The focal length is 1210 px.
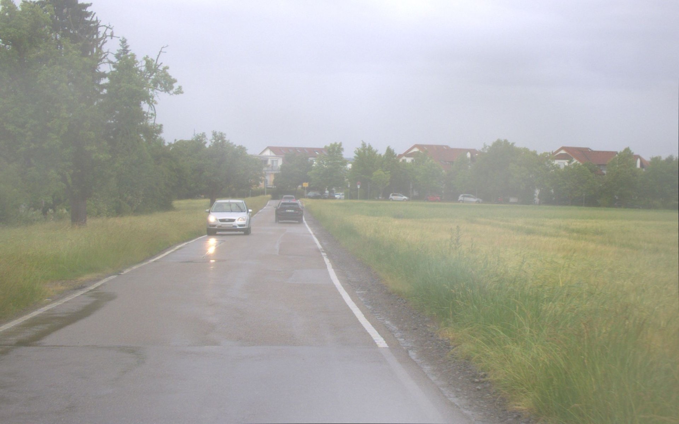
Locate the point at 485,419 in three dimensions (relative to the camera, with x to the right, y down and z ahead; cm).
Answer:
(110, 156, 899)

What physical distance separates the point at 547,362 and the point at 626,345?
887mm

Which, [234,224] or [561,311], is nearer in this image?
[561,311]

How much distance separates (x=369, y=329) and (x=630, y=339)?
6111mm

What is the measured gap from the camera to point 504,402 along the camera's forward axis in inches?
372

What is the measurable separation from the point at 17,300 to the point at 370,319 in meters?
4.67

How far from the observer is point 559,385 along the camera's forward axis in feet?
28.2

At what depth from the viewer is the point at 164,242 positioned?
113 feet

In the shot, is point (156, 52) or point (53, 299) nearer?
point (53, 299)

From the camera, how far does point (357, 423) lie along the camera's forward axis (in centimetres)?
874

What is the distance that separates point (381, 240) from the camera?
108ft

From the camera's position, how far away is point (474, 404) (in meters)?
9.56

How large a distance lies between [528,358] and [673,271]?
10.3m

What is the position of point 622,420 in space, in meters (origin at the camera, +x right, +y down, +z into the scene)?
(1.72, 1.27, 7.30)

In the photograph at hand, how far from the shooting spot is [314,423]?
28.4 ft

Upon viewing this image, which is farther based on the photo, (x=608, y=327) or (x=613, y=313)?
(x=613, y=313)

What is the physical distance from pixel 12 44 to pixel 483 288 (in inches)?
1416

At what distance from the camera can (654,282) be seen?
1625cm

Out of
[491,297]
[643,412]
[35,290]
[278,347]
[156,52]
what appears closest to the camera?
[643,412]

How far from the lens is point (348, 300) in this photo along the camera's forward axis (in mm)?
18299

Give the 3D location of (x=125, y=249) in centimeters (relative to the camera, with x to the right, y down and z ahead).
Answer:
(-481, 94, 2746)

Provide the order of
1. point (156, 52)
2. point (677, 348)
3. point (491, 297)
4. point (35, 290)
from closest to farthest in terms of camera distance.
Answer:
point (677, 348) < point (491, 297) < point (35, 290) < point (156, 52)

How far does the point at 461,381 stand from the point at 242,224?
132 feet
